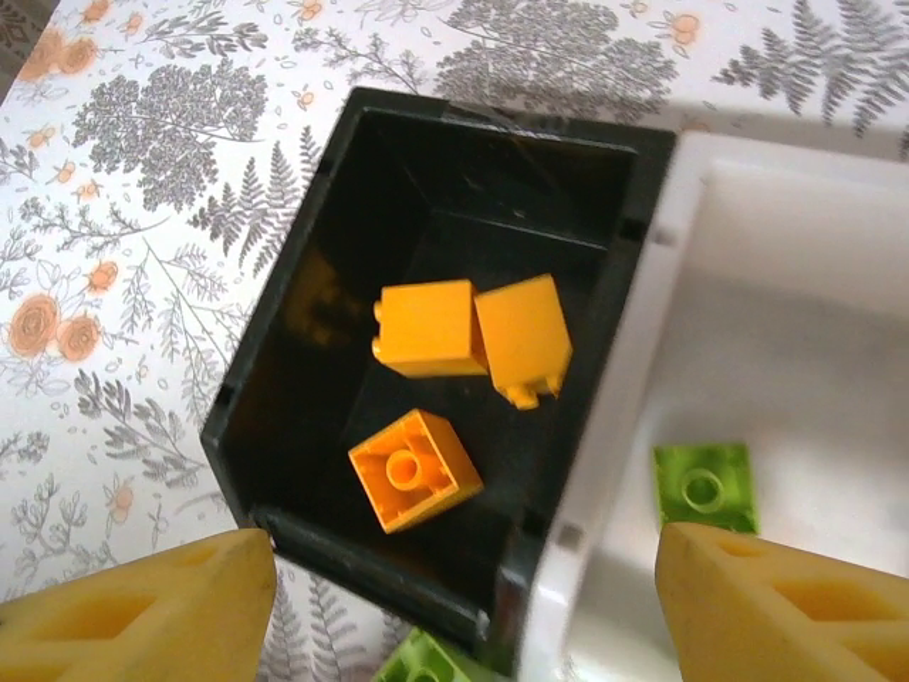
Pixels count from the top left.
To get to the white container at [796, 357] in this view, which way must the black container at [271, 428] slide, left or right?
right
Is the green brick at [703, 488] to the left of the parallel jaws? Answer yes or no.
no
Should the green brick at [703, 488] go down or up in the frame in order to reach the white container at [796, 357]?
up
